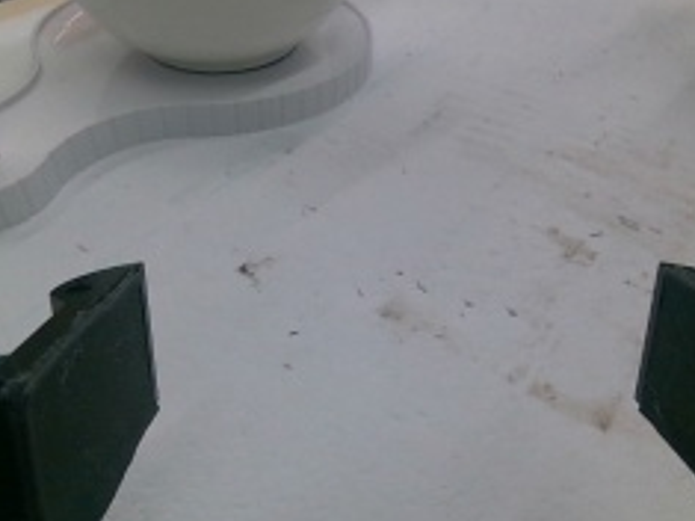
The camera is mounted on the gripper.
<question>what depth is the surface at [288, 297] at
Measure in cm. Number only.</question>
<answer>20.7</answer>
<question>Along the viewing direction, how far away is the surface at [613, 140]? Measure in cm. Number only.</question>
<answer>29.5</answer>
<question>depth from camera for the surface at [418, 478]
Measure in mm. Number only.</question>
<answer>161</answer>
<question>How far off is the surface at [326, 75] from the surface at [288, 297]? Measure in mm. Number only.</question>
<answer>134</answer>
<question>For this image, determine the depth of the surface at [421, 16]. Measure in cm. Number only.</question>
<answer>39.5</answer>
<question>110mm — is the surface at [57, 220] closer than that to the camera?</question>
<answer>no</answer>
